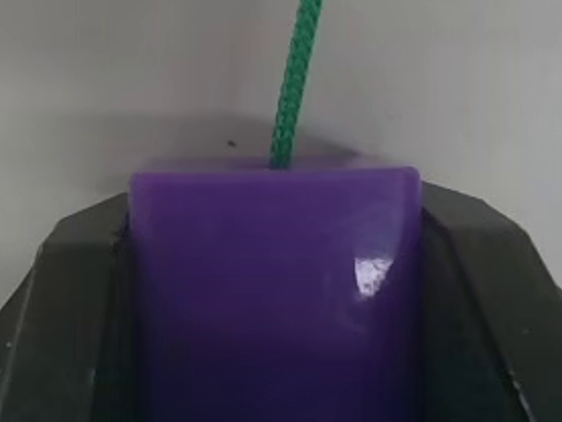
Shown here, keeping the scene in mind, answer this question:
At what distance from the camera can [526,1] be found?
10.6 centimetres

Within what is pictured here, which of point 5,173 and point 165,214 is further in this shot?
point 5,173

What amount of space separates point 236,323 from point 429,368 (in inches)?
0.74

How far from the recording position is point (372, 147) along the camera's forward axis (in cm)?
11.1

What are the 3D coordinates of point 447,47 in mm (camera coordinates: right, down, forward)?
(22, -22, 107)

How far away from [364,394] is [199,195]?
2.5cm

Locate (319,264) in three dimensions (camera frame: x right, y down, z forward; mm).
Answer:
(4, 5, 80)

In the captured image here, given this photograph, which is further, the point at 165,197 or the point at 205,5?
the point at 205,5

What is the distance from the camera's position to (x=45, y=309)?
0.220ft

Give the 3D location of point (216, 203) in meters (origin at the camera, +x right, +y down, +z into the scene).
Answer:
(-0.006, -0.001, 0.078)

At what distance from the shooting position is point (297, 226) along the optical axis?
79mm

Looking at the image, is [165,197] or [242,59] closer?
[165,197]

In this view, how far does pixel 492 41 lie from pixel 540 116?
12 mm

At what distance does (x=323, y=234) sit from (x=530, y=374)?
23mm

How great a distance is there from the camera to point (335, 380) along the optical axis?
0.08 meters

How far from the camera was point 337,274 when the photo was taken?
8.0cm

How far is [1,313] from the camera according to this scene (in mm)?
69

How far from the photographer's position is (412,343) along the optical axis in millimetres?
81

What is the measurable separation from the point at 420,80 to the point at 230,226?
0.139ft

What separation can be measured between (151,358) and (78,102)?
4.3 cm

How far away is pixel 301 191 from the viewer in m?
0.08
